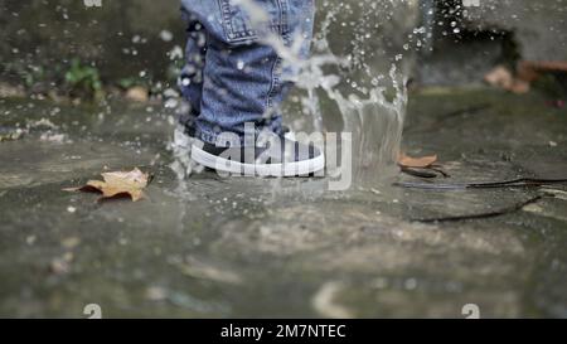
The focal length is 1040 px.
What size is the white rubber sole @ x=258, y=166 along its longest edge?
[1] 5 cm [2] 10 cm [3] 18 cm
[3]
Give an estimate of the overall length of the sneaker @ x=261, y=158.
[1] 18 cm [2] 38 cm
[1]
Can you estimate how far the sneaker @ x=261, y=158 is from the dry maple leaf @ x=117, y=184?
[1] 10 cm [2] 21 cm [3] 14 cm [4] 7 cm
[2]
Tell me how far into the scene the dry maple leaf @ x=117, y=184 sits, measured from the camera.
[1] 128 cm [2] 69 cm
[1]
